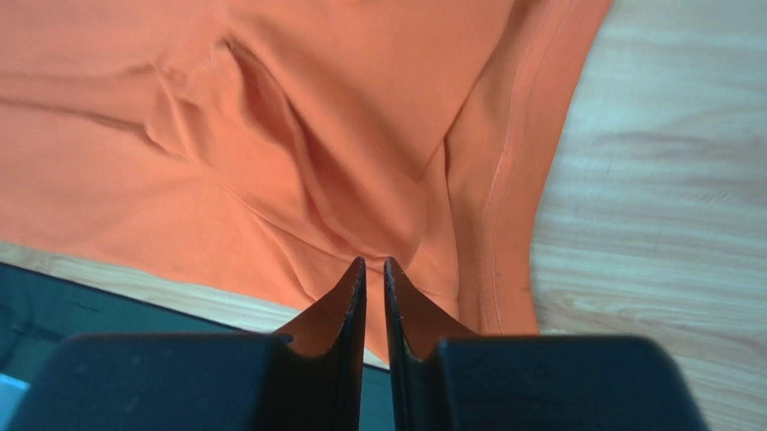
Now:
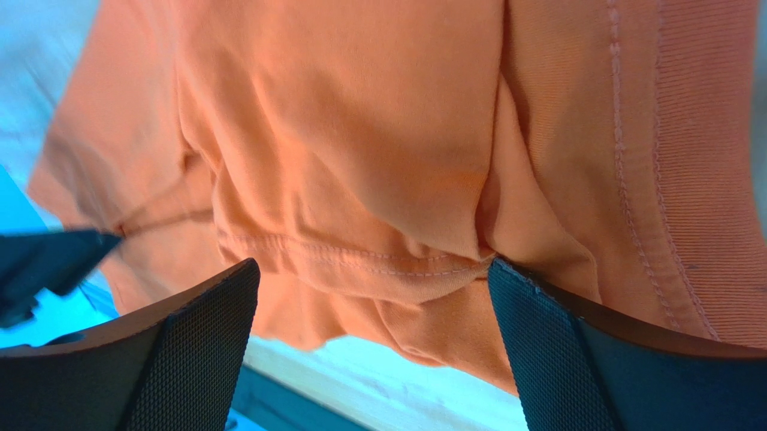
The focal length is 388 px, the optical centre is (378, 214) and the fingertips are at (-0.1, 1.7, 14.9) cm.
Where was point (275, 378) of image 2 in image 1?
[94, 287]
